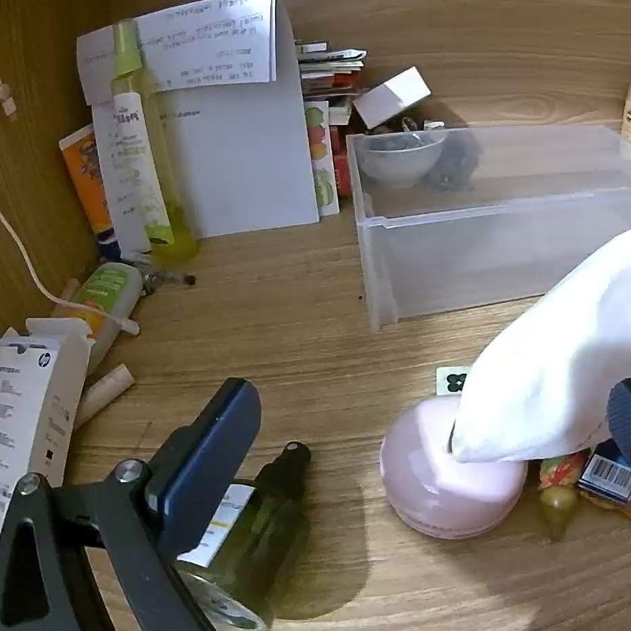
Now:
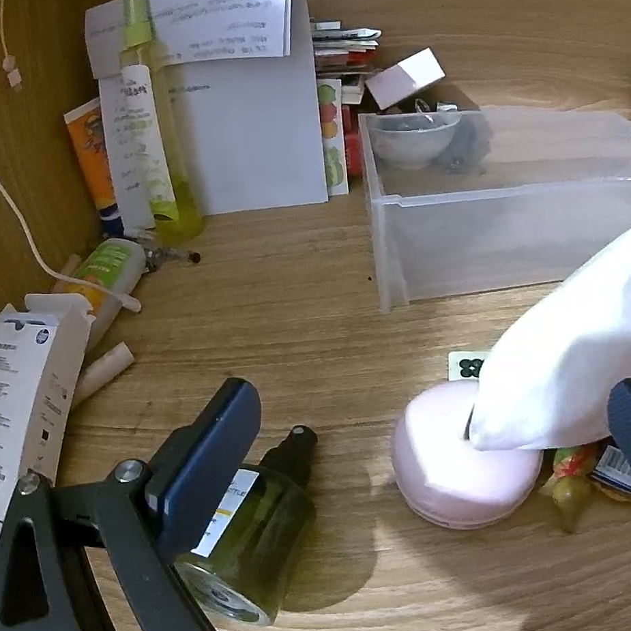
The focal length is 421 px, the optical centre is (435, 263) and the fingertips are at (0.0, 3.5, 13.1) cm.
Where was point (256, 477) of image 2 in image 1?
[251, 491]
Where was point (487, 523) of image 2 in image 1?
[476, 533]
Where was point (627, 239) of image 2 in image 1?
[602, 254]
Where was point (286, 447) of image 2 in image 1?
[281, 463]
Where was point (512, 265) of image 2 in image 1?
[500, 281]
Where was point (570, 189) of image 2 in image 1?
[555, 204]
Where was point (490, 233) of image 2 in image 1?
[478, 250]
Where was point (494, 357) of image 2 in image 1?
[475, 372]
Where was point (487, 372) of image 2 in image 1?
[468, 387]
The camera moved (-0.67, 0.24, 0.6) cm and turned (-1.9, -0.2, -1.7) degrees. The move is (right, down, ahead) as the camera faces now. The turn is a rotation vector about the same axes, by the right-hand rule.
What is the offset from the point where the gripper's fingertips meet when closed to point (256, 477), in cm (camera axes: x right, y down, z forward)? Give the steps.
In image 1: (251, 491)
Lens distortion: too large to triangulate
Estimated depth ≈ 12.7 cm
Right of the camera ≈ -6.4 cm
Down from the camera ≈ 7.7 cm
Offset = (right, down, depth) − fingertips = (-6.4, 7.7, 12.7) − (0.0, 3.5, 13.1) = (-6.4, 4.2, -0.4) cm
Is that point where the fingertips would close? no
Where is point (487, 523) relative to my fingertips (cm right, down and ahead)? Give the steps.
In image 1: (476, 533)
Lens distortion: too large to triangulate
Estimated depth ≈ 14.3 cm
Right of the camera ≈ 2.1 cm
Down from the camera ≈ 10.3 cm
Offset = (right, down, depth) − fingertips = (2.1, 10.3, 14.3) − (0.0, 3.5, 13.1) = (2.1, 6.8, 1.2) cm
Is that point where the fingertips would close? no
